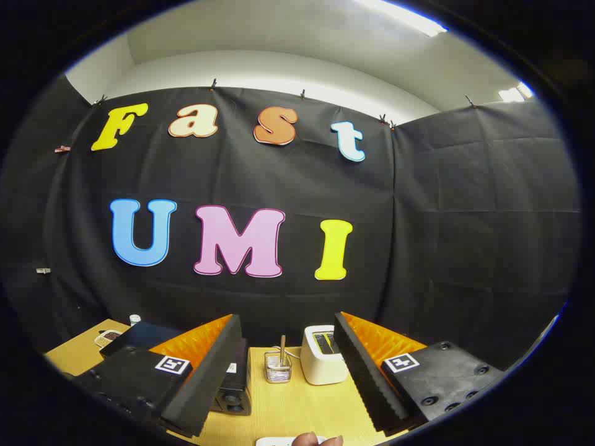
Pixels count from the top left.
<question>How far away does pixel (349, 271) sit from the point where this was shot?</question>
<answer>92.7 centimeters, roughly.</answer>
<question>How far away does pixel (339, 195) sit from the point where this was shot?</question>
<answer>95.6 centimeters, roughly.</answer>
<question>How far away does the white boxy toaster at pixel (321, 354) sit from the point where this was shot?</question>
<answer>41.2 centimeters, roughly.</answer>
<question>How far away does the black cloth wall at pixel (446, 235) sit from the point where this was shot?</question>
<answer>77.8 centimeters, roughly.</answer>
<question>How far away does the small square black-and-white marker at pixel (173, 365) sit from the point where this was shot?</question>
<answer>5.3 centimeters, roughly.</answer>
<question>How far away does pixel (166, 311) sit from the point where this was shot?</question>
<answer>65.3 centimeters, roughly.</answer>
